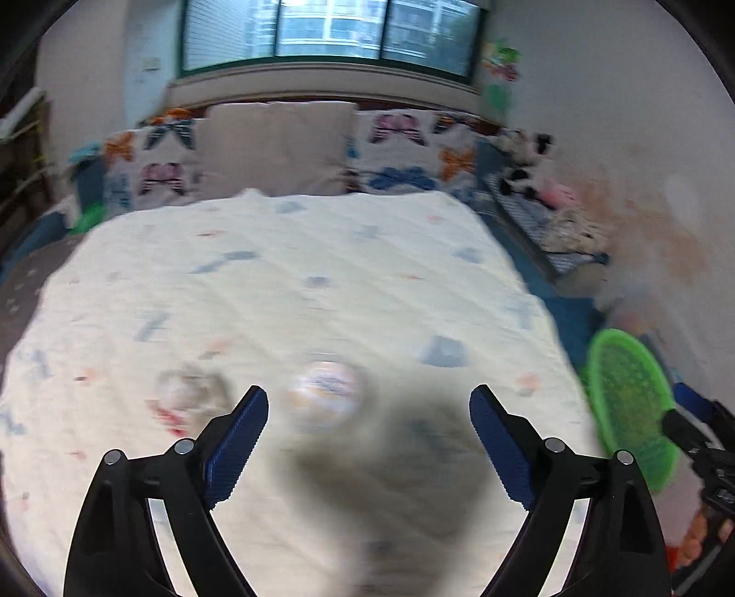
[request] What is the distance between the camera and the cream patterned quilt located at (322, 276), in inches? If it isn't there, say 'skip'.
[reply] Around 12.8 inches.
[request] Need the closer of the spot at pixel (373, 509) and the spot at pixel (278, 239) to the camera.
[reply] The spot at pixel (373, 509).
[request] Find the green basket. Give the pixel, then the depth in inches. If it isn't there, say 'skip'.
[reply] (597, 368), 10.2 inches
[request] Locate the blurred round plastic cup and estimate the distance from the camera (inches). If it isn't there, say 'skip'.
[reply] (323, 397), 8.9 inches
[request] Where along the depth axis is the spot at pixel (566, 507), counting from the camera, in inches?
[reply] Around 1.7 inches.
